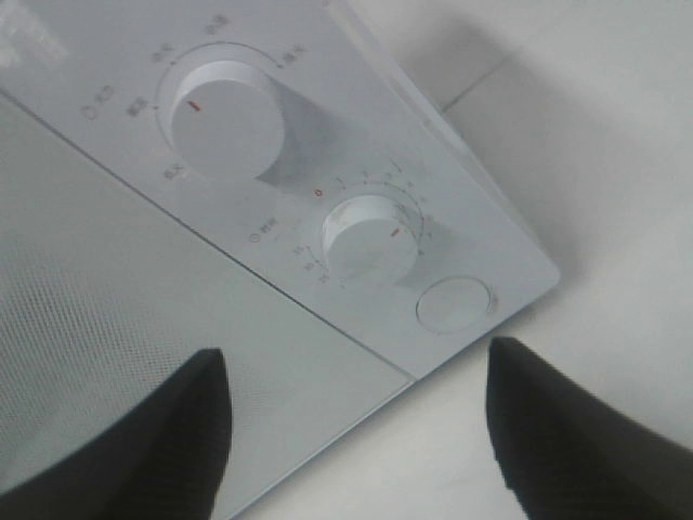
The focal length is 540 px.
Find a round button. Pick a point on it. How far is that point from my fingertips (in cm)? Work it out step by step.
Where the fingertips would meet: at (347, 381), depth ≈ 12.0 cm
Round button: at (453, 304), depth ≈ 25.0 cm
Forward = object depth - fingertip depth = 25.0 - 12.0 = 13.0 cm
Right of the fingertips ≈ 4.9 cm
Down from the fingertips ≈ -0.2 cm
Total distance = √(forward² + right² + down²) = √(13.0² + 4.9² + (-0.2)²) = 13.9 cm
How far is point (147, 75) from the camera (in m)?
0.179
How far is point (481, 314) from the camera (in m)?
0.256
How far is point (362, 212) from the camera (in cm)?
20.8
